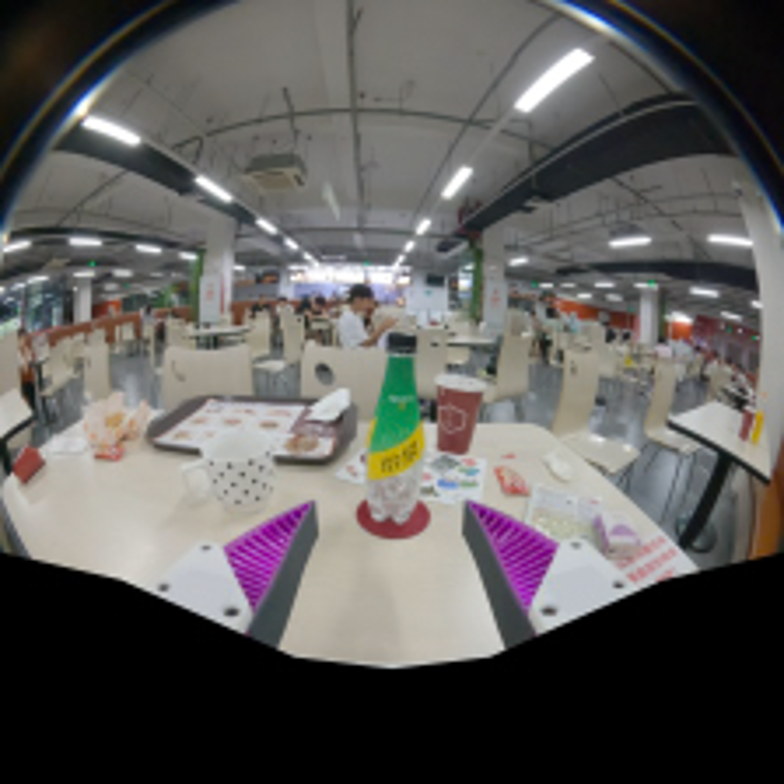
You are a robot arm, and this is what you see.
Q: between the red cup @ [456, 421] and the white cup @ [239, 463] which is further from camera
A: the red cup
Q: what depth is the green bottle @ [397, 435] at
[meters]
A: ~0.288 m
Q: From this photo, how wide is the green bottle @ [397, 435] (meters)?
A: ~0.051 m
